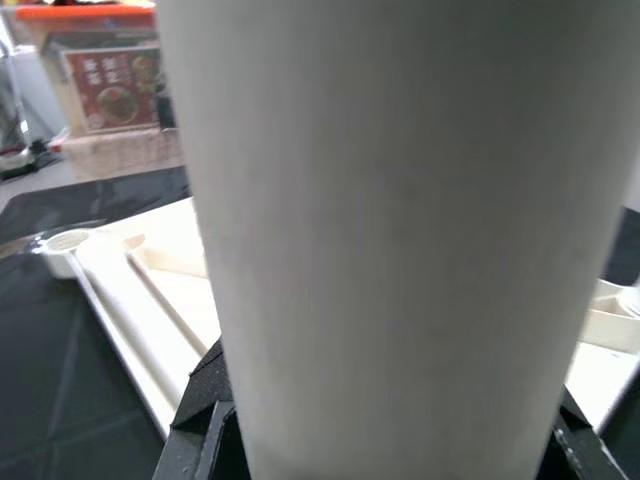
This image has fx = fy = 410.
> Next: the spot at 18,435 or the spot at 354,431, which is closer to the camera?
spot at 354,431
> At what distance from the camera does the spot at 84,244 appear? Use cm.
43.5
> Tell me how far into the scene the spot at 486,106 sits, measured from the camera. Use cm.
4.3
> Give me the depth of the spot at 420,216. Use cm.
4.6
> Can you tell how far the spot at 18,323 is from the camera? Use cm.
38.7
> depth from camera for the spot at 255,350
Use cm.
5.8
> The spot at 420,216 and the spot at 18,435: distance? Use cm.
35.9
